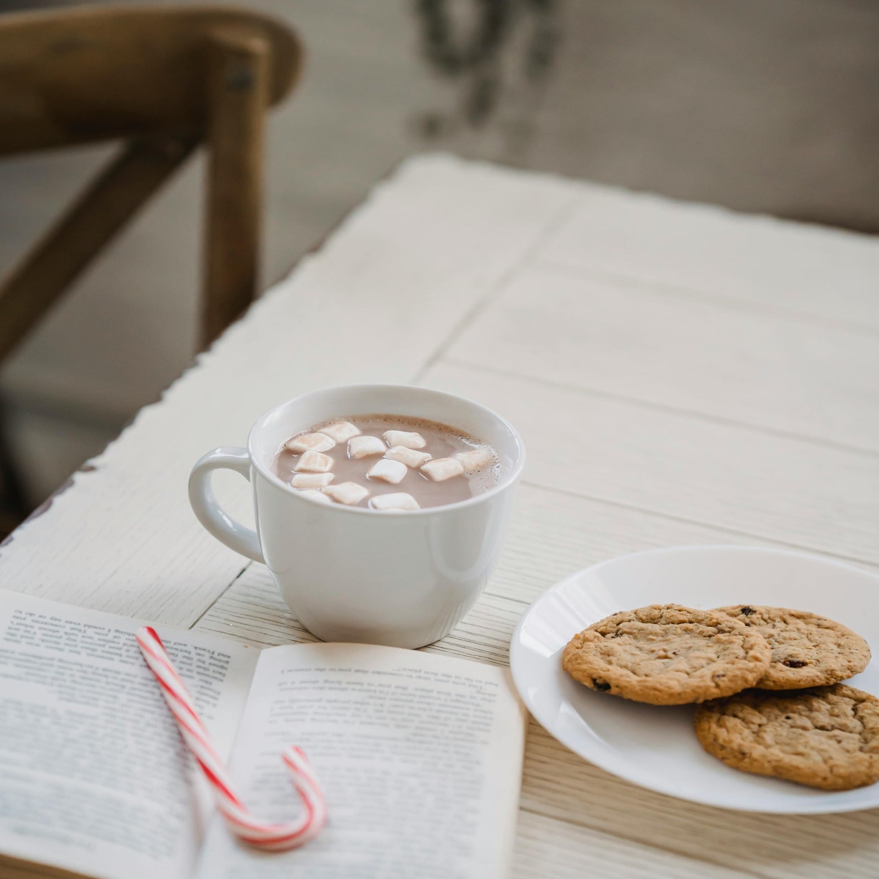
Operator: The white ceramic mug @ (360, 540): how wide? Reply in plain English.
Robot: The physical width of the white ceramic mug @ (360, 540) comes out to 10.2 cm.
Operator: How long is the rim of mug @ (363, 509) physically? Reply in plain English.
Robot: The longest visible dimension of the rim of mug @ (363, 509) is 10.8 cm.
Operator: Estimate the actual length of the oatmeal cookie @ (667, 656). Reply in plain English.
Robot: In the real world, the longest dimension of the oatmeal cookie @ (667, 656) is about 8.0 cm.
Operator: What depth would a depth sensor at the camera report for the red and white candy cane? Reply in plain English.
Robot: The red and white candy cane sits 51.7 cm from the camera.
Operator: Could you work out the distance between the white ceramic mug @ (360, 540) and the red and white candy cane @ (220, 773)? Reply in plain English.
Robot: The 3D distance between the white ceramic mug @ (360, 540) and the red and white candy cane @ (220, 773) comes to 10.1 cm.
